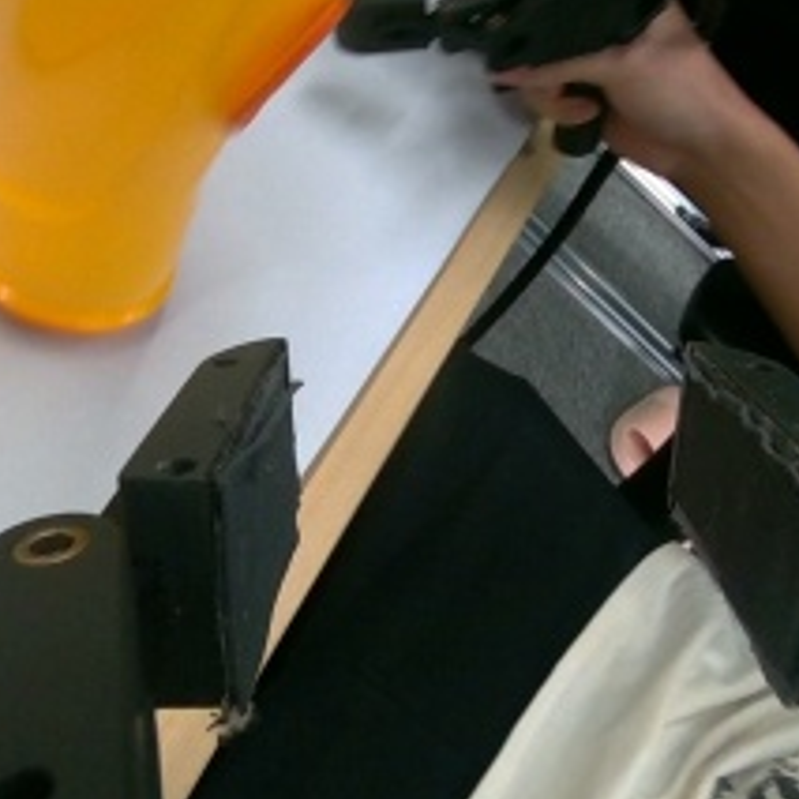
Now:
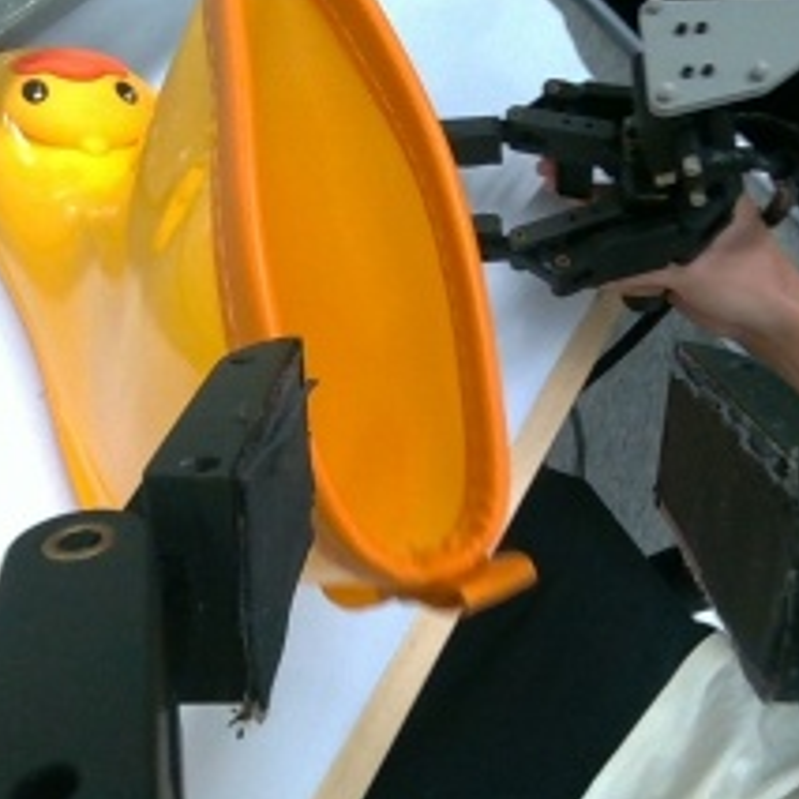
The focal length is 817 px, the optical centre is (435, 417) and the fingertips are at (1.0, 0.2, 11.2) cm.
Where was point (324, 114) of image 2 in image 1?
out of view
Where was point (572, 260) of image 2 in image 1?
[506, 20]
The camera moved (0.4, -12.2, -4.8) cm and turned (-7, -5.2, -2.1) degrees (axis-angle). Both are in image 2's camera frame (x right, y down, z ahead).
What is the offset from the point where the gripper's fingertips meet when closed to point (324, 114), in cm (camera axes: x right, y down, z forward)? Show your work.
In image 1: out of view, so can't triangulate
Estimated depth ≈ 17.7 cm
Right of the camera = (x - centre x) * depth / focal length = (324 - 435) * 17.7 / 817 = -2.4 cm
Down from the camera = (y - centre y) * depth / focal length = (114 - 417) * 17.7 / 817 = -6.6 cm
From the fingertips = (right, down, depth) - fingertips = (-2.4, -6.6, 17.7) - (1.0, 0.2, 11.2) = (-3.4, -6.8, 6.5) cm
Between the fingers? no
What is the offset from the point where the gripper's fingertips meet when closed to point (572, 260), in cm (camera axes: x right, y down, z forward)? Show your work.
In image 1: (506, 20)
Lens distortion: small
With the camera's turn undone = (506, 20) rotated by (7, 5.2, 2.1) degrees = (607, -114)
Parallax in y = -114 - 260 = -374 px
Pixels from centre = -114 - 417 = -531 px
Depth = (focal length * move down - pixels from centre * move ahead) / parallax = (817 * (-12.2) - (-531) * (-4.8)) / (-374) = (-9967.4 - 2548.8) / (-374) = -12516.2 / (-374) = 33.5 cm
Right of the camera = (x - centre x) * depth / focal length = (572 - 435) * 33.5 / 817 = 5.6 cm
Down from the camera = (y - centre y) * depth / focal length = (260 - 417) * 33.5 / 817 = -6.4 cm
From the fingertips = (right, down, depth) - fingertips = (5.6, -6.4, 33.5) - (1.0, 0.2, 11.2) = (4.6, -6.6, 22.3) cm
Between the fingers? no
